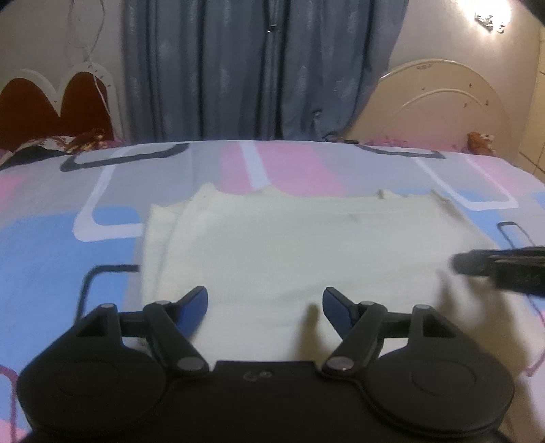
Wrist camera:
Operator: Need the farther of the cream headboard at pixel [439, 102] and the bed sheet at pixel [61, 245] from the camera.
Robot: The cream headboard
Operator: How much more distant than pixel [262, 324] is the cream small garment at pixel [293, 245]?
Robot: 6.4 cm
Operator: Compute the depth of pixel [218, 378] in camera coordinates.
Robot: 5.5 cm
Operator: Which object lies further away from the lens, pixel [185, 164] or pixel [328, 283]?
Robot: Pixel [185, 164]
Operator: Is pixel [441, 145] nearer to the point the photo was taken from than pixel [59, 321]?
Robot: Nope
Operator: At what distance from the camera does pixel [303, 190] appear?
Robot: 31.5 cm
